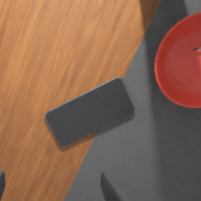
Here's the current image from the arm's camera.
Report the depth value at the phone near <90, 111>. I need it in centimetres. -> The depth is 41.5 cm.
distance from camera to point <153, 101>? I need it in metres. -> That's 0.444 m.
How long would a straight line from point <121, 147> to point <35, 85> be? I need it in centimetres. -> The distance is about 20.6 cm.
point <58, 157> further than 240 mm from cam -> Yes.
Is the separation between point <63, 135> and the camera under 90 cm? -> Yes.
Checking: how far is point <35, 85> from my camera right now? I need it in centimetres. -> Depth: 40.0 cm.
